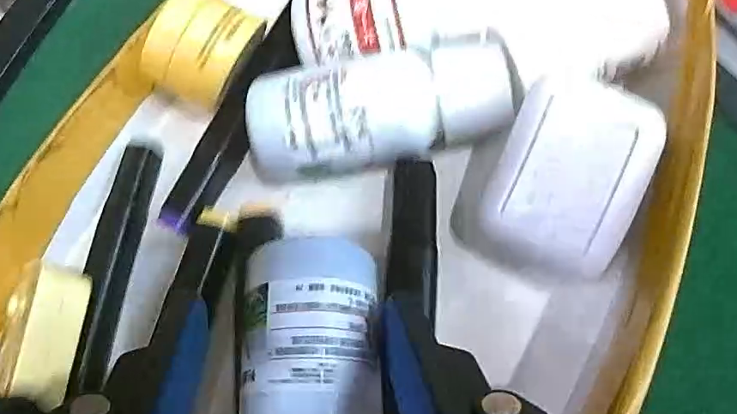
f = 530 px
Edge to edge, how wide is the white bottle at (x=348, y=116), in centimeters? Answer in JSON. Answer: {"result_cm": 3.2}
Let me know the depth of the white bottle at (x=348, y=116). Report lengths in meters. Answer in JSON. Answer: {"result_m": 0.153}
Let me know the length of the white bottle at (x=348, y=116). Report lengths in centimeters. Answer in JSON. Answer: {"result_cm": 8.1}
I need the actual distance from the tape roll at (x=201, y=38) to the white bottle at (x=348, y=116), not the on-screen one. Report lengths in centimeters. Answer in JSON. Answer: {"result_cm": 6.4}
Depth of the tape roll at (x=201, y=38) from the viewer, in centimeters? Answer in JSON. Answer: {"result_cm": 18.2}
